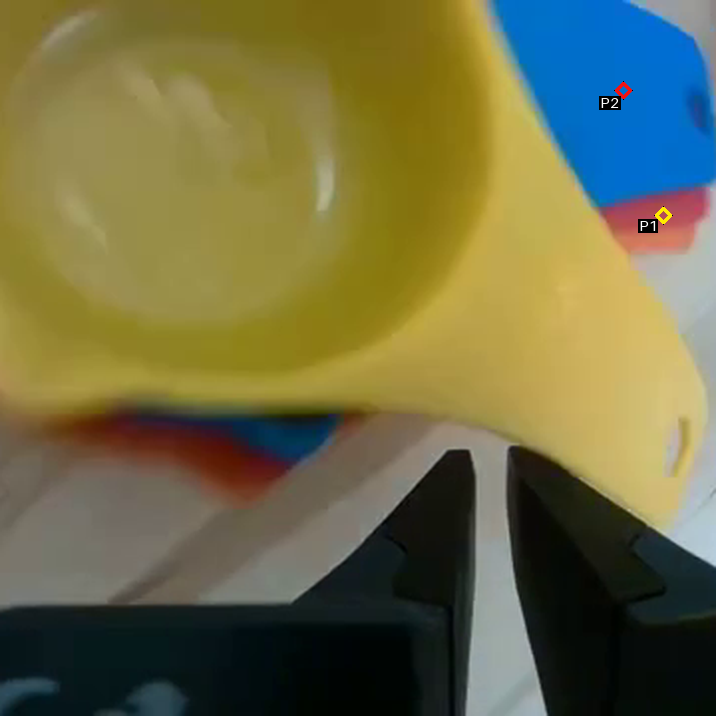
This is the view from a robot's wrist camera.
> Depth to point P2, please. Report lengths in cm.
approximately 16.4 centimetres
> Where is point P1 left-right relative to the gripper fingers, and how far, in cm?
5.6 centimetres to the right
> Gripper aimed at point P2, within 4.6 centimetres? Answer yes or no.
no
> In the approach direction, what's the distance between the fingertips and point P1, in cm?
approximately 9.0 centimetres
